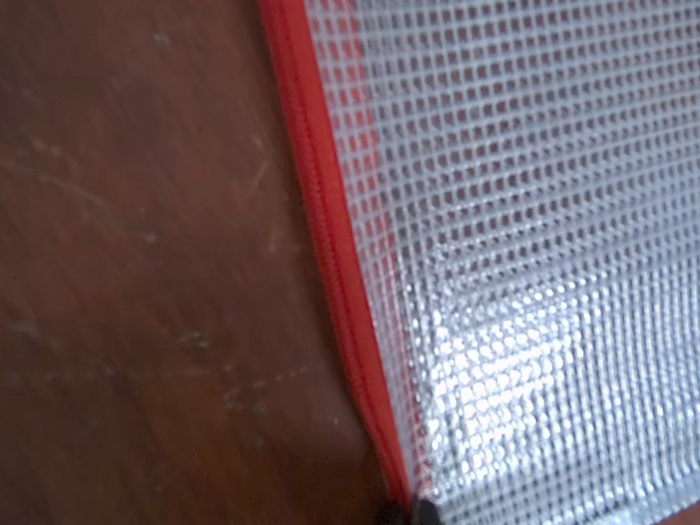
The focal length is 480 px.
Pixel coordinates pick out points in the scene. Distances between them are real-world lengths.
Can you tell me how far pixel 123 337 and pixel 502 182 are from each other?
0.229 ft

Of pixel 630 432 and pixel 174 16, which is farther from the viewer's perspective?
pixel 630 432

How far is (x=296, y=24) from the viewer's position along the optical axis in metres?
0.077

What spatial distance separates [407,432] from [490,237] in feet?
0.125

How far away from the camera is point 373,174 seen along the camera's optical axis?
0.083 meters

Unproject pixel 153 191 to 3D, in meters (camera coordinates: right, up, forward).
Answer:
(-0.031, 0.011, 0.083)

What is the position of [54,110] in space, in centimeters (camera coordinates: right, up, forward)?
(-4.4, 2.2, 7.9)

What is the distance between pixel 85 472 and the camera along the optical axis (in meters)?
0.088

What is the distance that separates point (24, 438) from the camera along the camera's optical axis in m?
0.086

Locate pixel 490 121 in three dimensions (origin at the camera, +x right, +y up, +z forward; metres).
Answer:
(0.026, 0.024, 0.084)

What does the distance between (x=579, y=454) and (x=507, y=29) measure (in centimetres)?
8.3

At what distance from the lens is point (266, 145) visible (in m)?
0.084

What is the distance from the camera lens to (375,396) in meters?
0.089

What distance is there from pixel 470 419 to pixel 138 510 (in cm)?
6.1

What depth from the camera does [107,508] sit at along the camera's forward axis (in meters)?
0.090

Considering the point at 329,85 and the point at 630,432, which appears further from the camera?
the point at 630,432

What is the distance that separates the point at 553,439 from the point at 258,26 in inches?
3.66

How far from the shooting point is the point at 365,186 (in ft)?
0.274

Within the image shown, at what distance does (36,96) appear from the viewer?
3.08 inches

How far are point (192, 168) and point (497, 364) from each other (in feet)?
0.213
